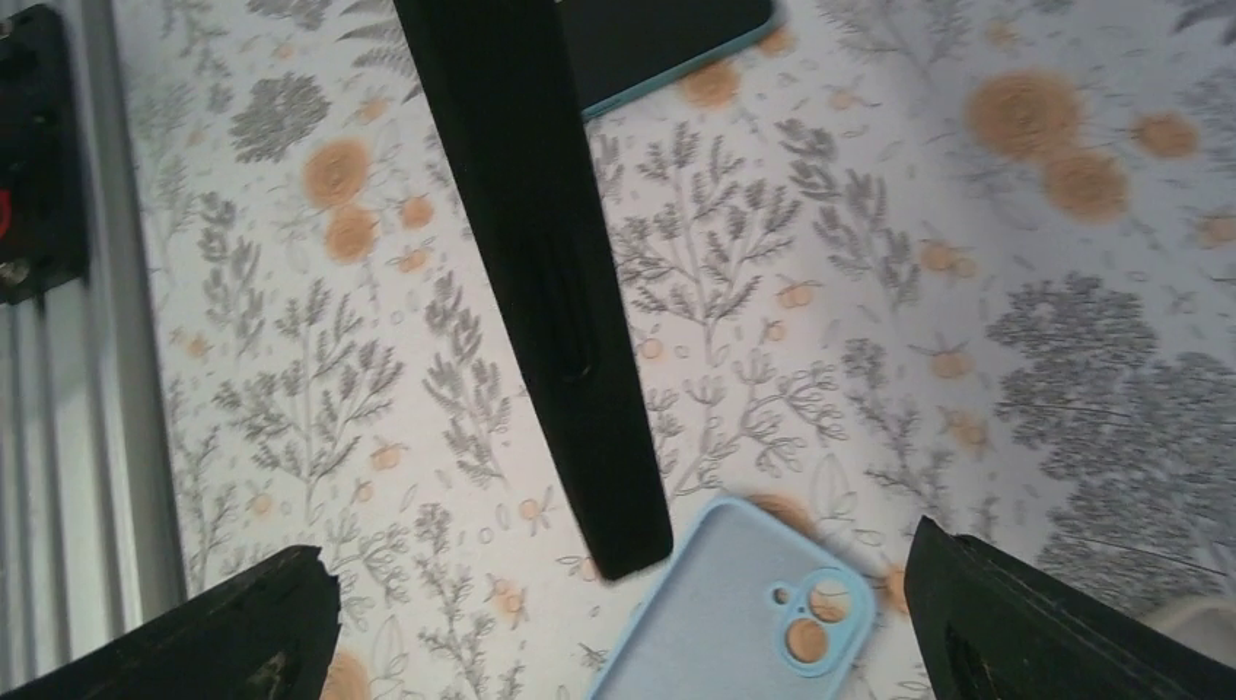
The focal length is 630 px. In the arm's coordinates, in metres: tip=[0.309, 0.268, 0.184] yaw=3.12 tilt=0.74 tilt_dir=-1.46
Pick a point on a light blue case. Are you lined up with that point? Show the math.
Light blue case: pixel (701, 645)
Where the gripper would land if it went straight down: (633, 578)
Error right in the picture ≈ 0.004 m
Error up in the picture ≈ -0.035 m
Picture right, in the arm's axes = (cos(yaw), sin(yaw)) = (cos(3.12), sin(3.12)) = (-1.000, 0.022)
Picture up, in the arm's axes = (-sin(yaw), cos(yaw)) = (-0.022, -1.000)
Move = error right × picture right + error up × picture up = 0.004 × (-1.000, 0.022) + (-0.035) × (-0.022, -1.000) = (-0.003, 0.035) m
New position = tip + move = (0.309, 0.268) + (-0.003, 0.035) = (0.306, 0.303) m
Distance to move = √((-0.003)² + 0.035²) = 0.035 m
Lined up (within 0.02 m)? 0.035 ≥ 0.02, so no
